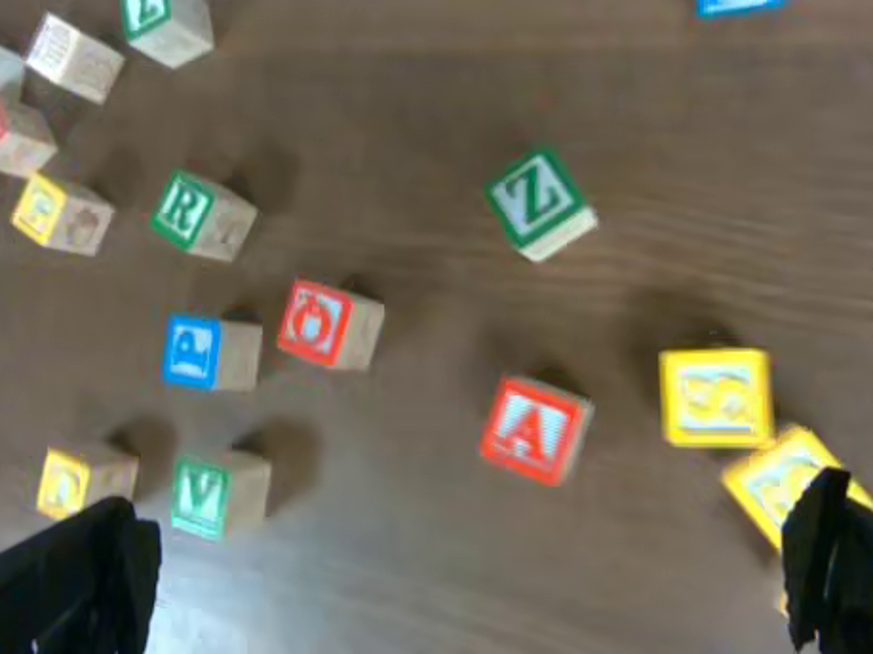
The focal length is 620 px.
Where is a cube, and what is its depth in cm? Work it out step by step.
Pixel: (168, 25)
Edge pixels: (127, 39), (204, 1)
Size in the image = √((204 - 127)² + (39 - 1)²) = 86 px
True size ≈ 4.5 cm
Depth = focal length × true size / size in the image = 620 × 4.5 / 86 = 32.4 cm
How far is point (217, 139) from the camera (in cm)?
31.9
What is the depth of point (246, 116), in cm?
31.4
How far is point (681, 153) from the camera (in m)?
0.239
